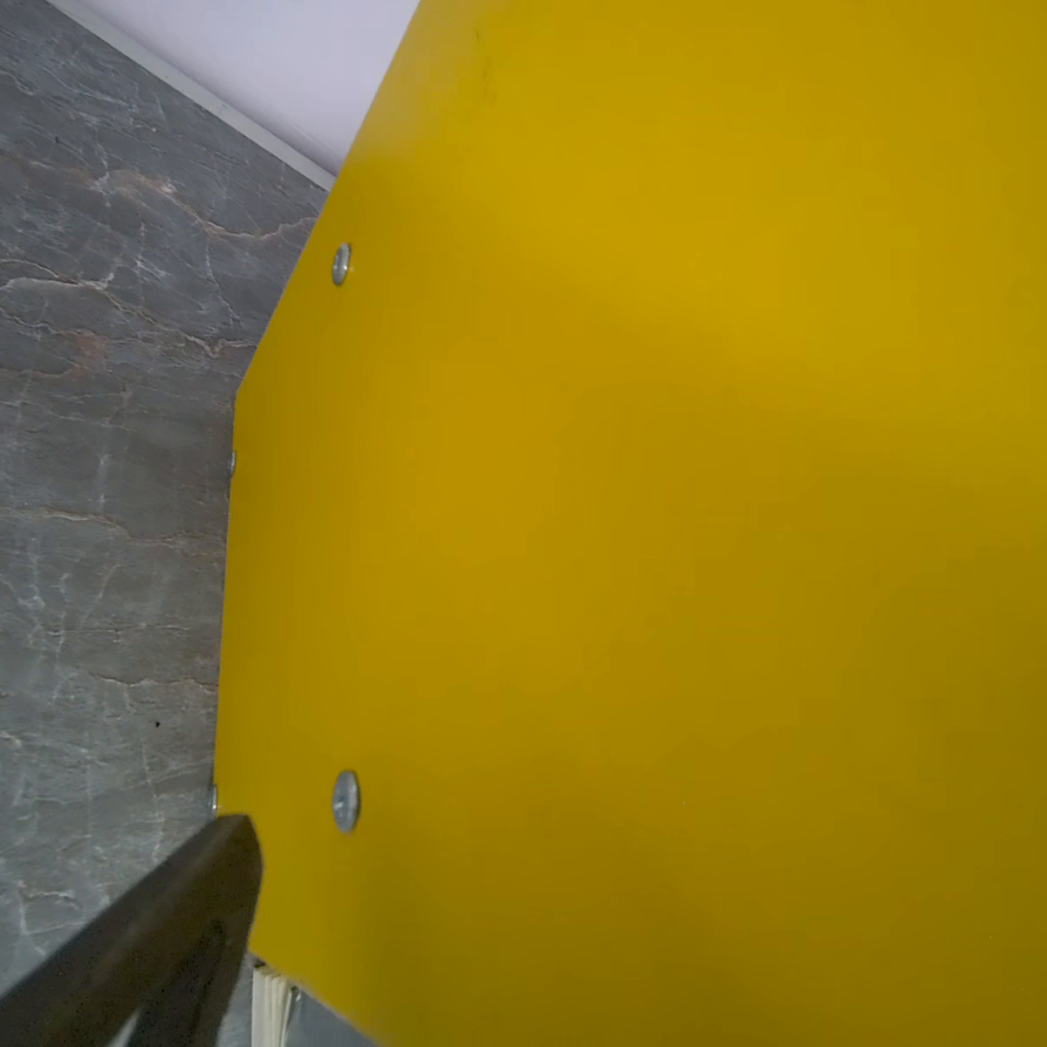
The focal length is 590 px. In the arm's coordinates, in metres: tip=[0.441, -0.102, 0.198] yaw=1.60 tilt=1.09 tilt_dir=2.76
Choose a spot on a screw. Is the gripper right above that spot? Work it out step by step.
Screw: pixel (344, 801)
Spot straight below the gripper: (235, 852)
Error right in the picture ≈ -0.015 m (as if seen from straight overhead; perspective puts the point's pixel right of the landing spot)
Error up in the picture ≈ 0.008 m
Picture right, in the arm's axes = (cos(yaw), sin(yaw)) = (cos(1.60), sin(1.60)) = (-0.029, 1.000)
Picture up, in the arm's axes = (-sin(yaw), cos(yaw)) = (-1.000, -0.029)
Move = error right * picture right + error up * picture up = -0.015 * (-0.029, 1.000) + 0.008 * (-1.000, -0.029) = (-0.008, -0.015) m
Goal = tip + move = (0.441, -0.102) + (-0.008, -0.015) = (0.433, -0.117) m
Distance to move = sqrt((-0.008)^2 + (-0.015)^2) = 0.017 m
Lined up (within 0.02 m)? 0.017 < 0.02, so yes
